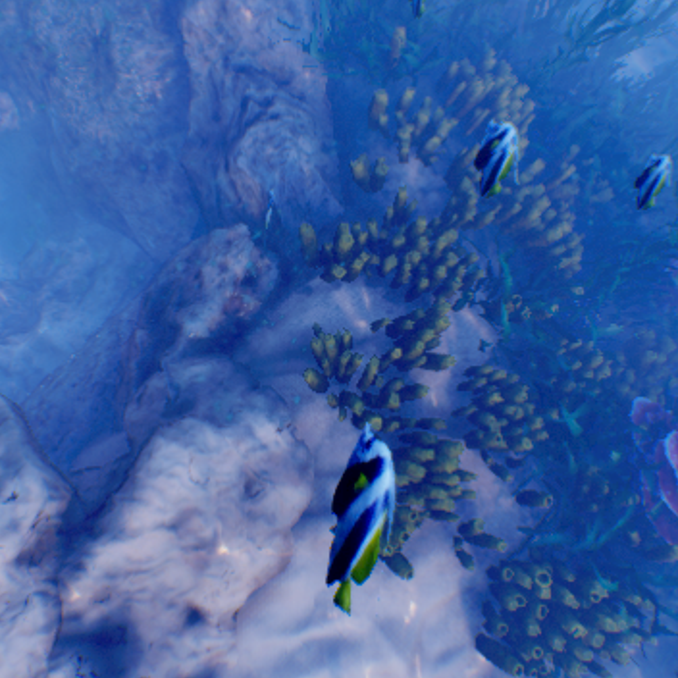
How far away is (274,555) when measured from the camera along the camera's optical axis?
603cm

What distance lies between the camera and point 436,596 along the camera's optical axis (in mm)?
6826

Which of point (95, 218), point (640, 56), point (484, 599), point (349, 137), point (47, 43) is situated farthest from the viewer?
point (640, 56)

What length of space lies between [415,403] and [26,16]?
27.9ft

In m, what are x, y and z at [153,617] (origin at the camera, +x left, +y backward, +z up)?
(1.67, -5.54, -2.47)

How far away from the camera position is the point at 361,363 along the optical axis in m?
6.89

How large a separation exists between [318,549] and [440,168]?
5.16 metres

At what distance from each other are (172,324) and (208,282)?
2.32 ft

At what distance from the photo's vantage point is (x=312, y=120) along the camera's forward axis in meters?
8.40

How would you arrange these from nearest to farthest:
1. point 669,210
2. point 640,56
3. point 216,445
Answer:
1. point 216,445
2. point 669,210
3. point 640,56

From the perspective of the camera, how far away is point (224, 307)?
7312mm

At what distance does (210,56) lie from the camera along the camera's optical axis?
28.7 ft

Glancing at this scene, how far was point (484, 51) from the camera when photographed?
9.17 metres

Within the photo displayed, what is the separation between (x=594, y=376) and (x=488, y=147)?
4356mm

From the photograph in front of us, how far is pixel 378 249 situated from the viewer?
7.67m

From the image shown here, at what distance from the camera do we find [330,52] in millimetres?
8949

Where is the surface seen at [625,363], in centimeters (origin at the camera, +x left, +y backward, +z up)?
(-390, -866, -31)

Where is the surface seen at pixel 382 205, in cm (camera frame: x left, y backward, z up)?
(-55, -799, 176)

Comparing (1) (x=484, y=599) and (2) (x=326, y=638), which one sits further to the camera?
(1) (x=484, y=599)

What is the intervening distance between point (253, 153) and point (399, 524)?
4.88 meters

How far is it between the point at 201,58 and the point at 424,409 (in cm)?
597

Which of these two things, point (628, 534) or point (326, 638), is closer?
point (326, 638)

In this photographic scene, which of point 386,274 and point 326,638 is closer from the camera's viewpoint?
point 326,638
